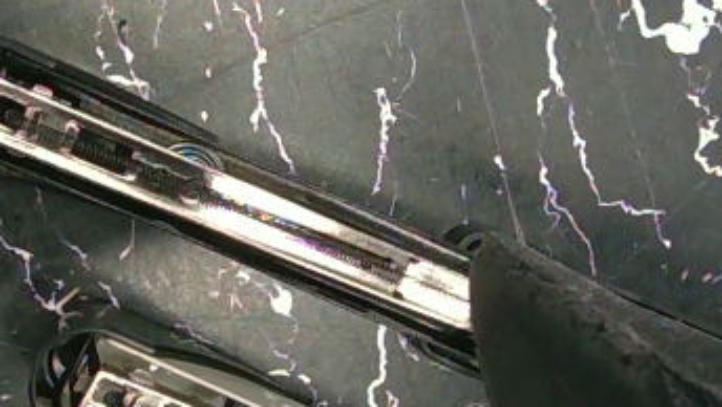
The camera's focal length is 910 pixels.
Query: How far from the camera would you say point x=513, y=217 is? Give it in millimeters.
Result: Approximately 256 millimeters
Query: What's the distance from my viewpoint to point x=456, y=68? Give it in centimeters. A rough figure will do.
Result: Approximately 24 centimeters
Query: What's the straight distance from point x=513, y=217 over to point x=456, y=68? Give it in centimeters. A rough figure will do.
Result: Approximately 4 centimeters
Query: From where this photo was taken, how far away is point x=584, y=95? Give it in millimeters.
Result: Approximately 256 millimeters
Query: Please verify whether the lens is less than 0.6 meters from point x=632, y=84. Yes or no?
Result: Yes
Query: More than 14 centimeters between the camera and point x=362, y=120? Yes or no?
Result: Yes
